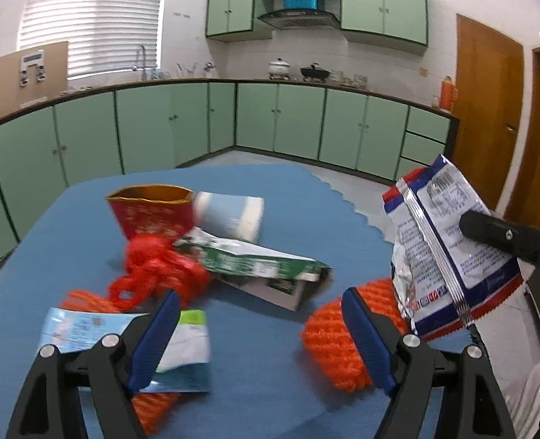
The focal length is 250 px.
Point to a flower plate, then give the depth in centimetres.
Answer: Can't see any flower plate
Which one is closer to the lens, the point at [444, 301] or the point at [418, 253], in this image?
Answer: The point at [444, 301]
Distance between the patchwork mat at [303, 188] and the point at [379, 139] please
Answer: Not found
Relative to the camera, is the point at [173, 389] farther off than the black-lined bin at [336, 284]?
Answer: Not in this picture
